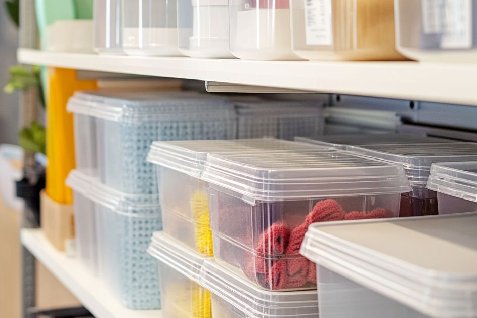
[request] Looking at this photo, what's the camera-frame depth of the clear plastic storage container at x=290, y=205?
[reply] around 148.1 centimetres
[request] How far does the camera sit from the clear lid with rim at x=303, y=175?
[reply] around 147.6 centimetres
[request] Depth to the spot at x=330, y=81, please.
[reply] around 129.2 centimetres
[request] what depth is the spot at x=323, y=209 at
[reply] around 147.6 centimetres
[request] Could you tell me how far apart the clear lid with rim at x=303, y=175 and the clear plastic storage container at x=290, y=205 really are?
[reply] around 4.2 centimetres
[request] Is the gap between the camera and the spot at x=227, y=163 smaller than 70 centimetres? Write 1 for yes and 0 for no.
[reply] 0
